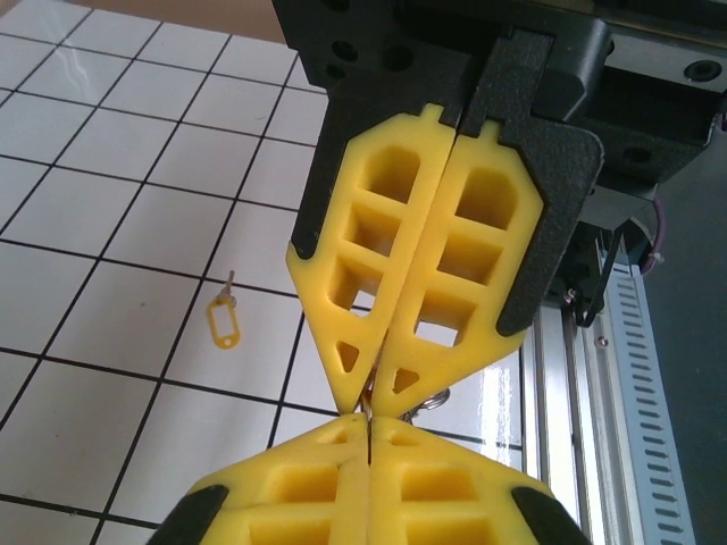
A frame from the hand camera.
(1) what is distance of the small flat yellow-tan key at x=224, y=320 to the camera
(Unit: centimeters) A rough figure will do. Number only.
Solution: 40
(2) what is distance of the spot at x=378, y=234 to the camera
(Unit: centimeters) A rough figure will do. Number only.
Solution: 10
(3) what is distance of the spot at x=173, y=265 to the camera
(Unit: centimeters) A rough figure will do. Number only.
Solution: 42
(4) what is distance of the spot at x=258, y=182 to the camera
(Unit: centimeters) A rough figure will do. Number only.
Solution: 49
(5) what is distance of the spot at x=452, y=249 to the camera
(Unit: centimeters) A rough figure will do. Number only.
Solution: 9
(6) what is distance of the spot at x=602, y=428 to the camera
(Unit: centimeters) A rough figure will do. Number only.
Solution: 38
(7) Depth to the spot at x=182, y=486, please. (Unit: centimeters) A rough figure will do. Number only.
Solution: 32
